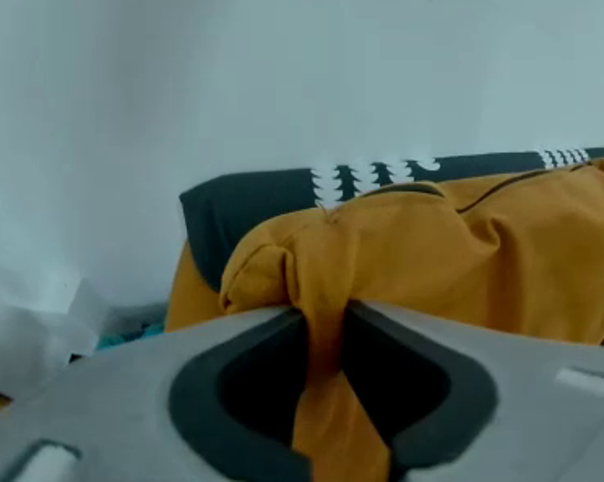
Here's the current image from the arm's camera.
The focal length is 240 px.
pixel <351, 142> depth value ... 0.367m
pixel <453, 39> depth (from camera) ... 0.250m
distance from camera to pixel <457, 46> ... 0.257m
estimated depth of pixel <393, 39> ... 0.251m
